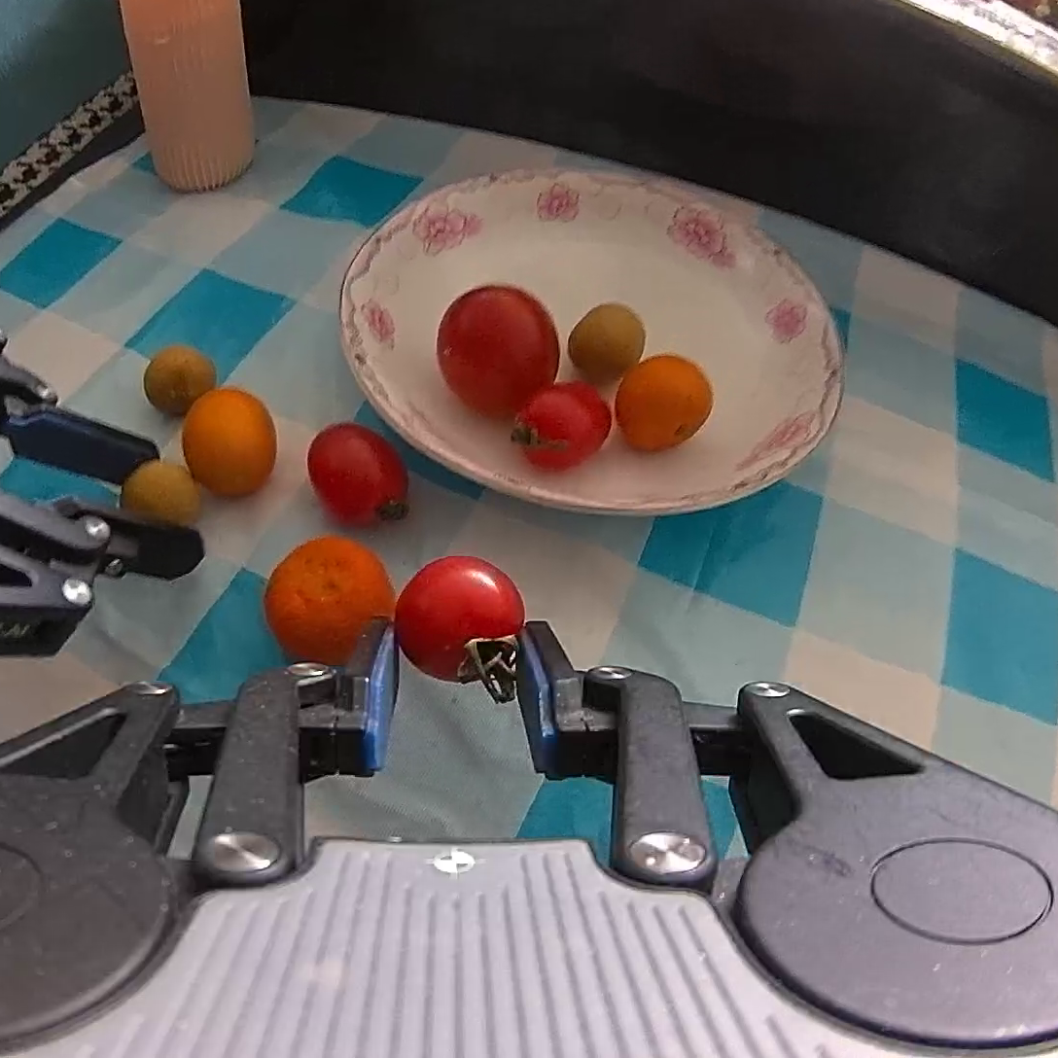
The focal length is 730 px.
Operator: If a robot used the red fruit at (359, 480)'s position as its estimate of where the small brown-green round fruit at (607, 339) is, which way would that estimate be off in the image, left or right?
Robot: left
Operator: Is the blue-checked cloth at (947, 573) closer to the image's right edge than to its left edge?
Robot: yes
Operator: If the small brown-green round fruit at (607, 339) and the red fruit at (359, 480) traded places, would the small brown-green round fruit at (607, 339) then be on the left or right of the red fruit at (359, 480) in the photo?
Robot: left
